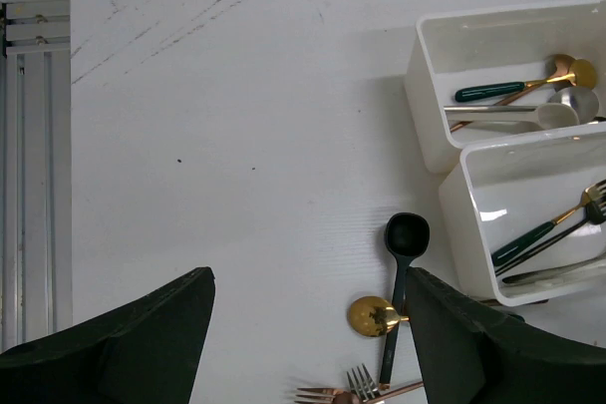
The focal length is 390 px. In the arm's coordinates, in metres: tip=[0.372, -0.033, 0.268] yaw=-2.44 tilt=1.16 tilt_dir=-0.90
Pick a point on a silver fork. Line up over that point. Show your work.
Silver fork: at (364, 387)
Spot straight below the gripper: (298, 316)
Error right in the image ≈ 0.065 m
Error up in the image ≈ -0.068 m
Image right, in the arm's axes = (cos(yaw), sin(yaw)) = (cos(-2.44), sin(-2.44)) = (-0.764, -0.645)
Image up, in the arm's axes = (-sin(yaw), cos(yaw)) = (0.645, -0.764)
Move = error right × image right + error up × image up = 0.065 × (-0.764, -0.645) + (-0.068) × (0.645, -0.764) = (-0.094, 0.010) m
Goal = tip + move = (0.372, -0.033) + (-0.094, 0.010) = (0.278, -0.023) m
Length of the move = √((-0.094)² + 0.010²) = 0.095 m
Lined up before moving (within 0.02 m)? 0.095 ≥ 0.02, so no
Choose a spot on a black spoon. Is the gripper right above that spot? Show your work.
Black spoon: at (406, 236)
Spot straight below the gripper: (298, 316)
Error right in the image ≈ 0.110 m
Error up in the image ≈ 0.079 m
Image right, in the arm's axes = (cos(yaw), sin(yaw)) = (cos(-2.44), sin(-2.44)) = (-0.764, -0.645)
Image up, in the arm's axes = (-sin(yaw), cos(yaw)) = (0.645, -0.764)
Move = error right × image right + error up × image up = 0.110 × (-0.764, -0.645) + 0.079 × (0.645, -0.764) = (-0.033, -0.131) m
Goal = tip + move = (0.372, -0.033) + (-0.033, -0.131) = (0.339, -0.164) m
Length of the move = √((-0.033)² + (-0.131)²) = 0.135 m
Lined up (within 0.02 m)? 0.135 ≥ 0.02, so no
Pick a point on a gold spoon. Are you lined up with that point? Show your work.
Gold spoon: at (373, 316)
Spot straight below the gripper: (298, 316)
Error right in the image ≈ 0.075 m
Error up in the image ≈ -0.001 m
Image right, in the arm's axes = (cos(yaw), sin(yaw)) = (cos(-2.44), sin(-2.44)) = (-0.764, -0.645)
Image up, in the arm's axes = (-sin(yaw), cos(yaw)) = (0.645, -0.764)
Move = error right × image right + error up × image up = 0.075 × (-0.764, -0.645) + (-0.001) × (0.645, -0.764) = (-0.058, -0.048) m
Goal = tip + move = (0.372, -0.033) + (-0.058, -0.048) = (0.314, -0.081) m
Length of the move = √((-0.058)² + (-0.048)²) = 0.075 m
Lined up (within 0.02 m)? 0.075 ≥ 0.02, so no
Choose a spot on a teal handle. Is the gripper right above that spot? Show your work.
Teal handle: at (472, 93)
Spot straight below the gripper: (298, 316)
Error right in the image ≈ 0.198 m
Error up in the image ≈ 0.250 m
Image right, in the arm's axes = (cos(yaw), sin(yaw)) = (cos(-2.44), sin(-2.44)) = (-0.764, -0.645)
Image up, in the arm's axes = (-sin(yaw), cos(yaw)) = (0.645, -0.764)
Move = error right × image right + error up × image up = 0.198 × (-0.764, -0.645) + 0.250 × (0.645, -0.764) = (0.010, -0.319) m
Goal = tip + move = (0.372, -0.033) + (0.010, -0.319) = (0.382, -0.352) m
Length of the move = √(0.010² + (-0.319)²) = 0.319 m
Lined up (within 0.02 m)? 0.319 ≥ 0.02, so no
